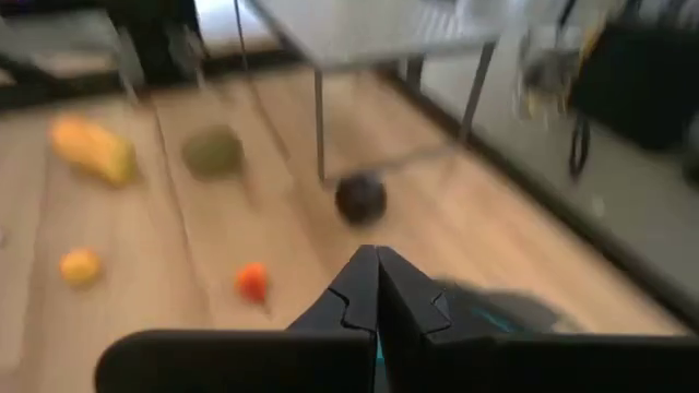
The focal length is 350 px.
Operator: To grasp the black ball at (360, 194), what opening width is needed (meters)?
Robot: approx. 0.054m
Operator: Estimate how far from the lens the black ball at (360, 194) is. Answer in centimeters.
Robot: approx. 36.8cm
